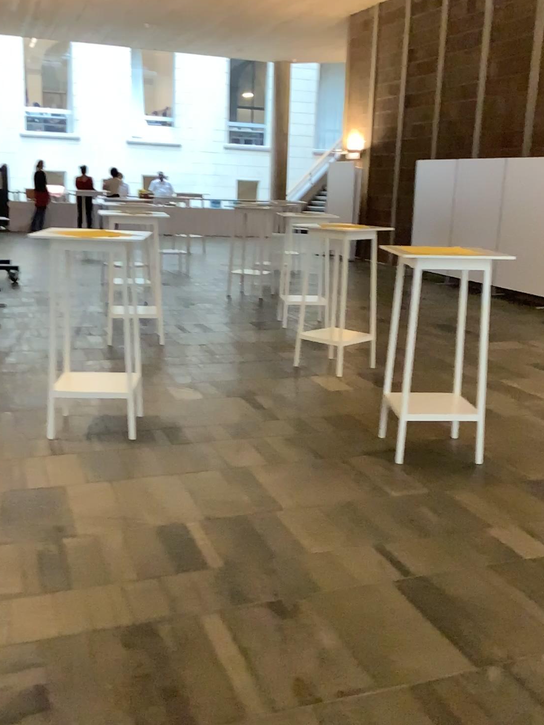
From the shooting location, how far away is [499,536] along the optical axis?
353 cm

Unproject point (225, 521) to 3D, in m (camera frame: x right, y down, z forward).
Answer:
(-0.21, 0.72, 3.59)

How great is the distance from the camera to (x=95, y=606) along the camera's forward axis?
9.41ft

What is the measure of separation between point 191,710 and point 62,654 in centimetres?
52

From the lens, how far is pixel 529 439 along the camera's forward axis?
4842 mm

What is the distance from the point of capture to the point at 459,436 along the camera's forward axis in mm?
4836

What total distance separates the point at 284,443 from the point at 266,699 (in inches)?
92.0

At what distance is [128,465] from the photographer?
424 cm

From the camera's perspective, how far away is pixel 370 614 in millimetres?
2850

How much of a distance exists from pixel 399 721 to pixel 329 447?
2394 millimetres

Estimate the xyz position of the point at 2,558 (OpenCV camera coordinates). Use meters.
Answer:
(-1.08, 0.79, 3.21)

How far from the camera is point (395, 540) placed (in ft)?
11.3

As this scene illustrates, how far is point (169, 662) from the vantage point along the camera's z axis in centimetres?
255

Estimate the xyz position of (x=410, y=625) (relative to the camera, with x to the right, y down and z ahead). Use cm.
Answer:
(49, 94, 279)

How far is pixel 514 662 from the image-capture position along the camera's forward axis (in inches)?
102
